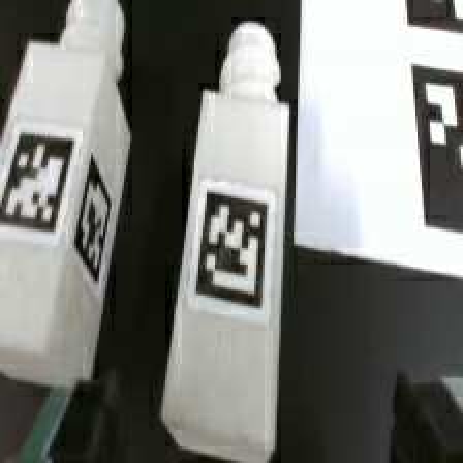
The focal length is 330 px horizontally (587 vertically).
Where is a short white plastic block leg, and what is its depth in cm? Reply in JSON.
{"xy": [220, 393], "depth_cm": 8.7}
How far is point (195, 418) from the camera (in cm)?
8.5
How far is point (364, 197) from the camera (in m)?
0.14
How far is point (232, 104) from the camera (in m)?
0.11
